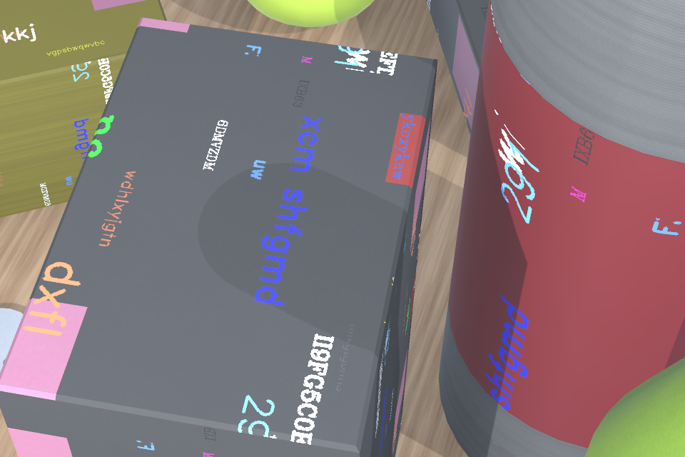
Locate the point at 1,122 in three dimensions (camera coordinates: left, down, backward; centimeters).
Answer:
(10.4, -3.2, -41.2)

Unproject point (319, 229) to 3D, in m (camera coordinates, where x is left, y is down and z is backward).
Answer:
(0.004, 0.000, -0.252)

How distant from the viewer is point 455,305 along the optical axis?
36.4 cm

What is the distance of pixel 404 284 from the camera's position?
290 millimetres

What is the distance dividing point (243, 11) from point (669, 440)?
1.074 ft

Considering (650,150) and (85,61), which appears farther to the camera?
(85,61)

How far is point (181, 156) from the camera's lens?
26.2 cm

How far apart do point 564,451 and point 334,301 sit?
0.453 ft

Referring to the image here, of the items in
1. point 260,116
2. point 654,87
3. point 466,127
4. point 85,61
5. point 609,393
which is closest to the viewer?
point 654,87

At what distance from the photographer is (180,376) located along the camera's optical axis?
0.761 ft

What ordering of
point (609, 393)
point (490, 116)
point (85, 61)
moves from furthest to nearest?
point (85, 61)
point (609, 393)
point (490, 116)

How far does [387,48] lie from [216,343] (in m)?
0.28

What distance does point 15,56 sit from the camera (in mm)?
406

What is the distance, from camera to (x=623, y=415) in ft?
0.77

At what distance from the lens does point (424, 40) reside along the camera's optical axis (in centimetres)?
49.9

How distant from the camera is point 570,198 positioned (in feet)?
0.93

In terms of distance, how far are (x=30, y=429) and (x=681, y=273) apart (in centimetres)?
13.9

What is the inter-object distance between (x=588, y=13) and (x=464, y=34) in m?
0.21

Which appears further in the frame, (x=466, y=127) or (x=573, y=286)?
(x=466, y=127)

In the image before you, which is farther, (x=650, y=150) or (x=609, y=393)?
(x=609, y=393)

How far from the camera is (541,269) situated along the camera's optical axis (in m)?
0.31

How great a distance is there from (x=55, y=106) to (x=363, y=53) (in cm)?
16.3

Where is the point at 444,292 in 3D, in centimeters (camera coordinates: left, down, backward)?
(-3.2, 2.0, -43.0)
